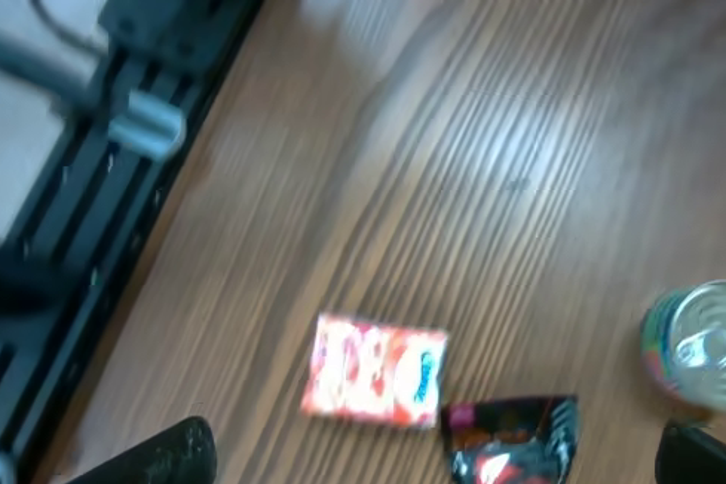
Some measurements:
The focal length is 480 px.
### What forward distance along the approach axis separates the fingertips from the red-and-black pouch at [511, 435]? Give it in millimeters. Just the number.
139

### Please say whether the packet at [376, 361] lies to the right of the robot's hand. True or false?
False.

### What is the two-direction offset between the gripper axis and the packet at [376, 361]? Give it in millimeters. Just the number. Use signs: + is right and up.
[-33, -84]

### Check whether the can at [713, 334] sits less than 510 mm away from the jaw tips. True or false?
True.

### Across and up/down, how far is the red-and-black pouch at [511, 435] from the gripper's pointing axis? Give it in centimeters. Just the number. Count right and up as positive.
[4.2, -13.2]

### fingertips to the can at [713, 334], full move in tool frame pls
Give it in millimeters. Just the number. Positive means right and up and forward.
[161, -82, 168]

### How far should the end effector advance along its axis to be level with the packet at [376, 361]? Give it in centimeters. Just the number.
14.4

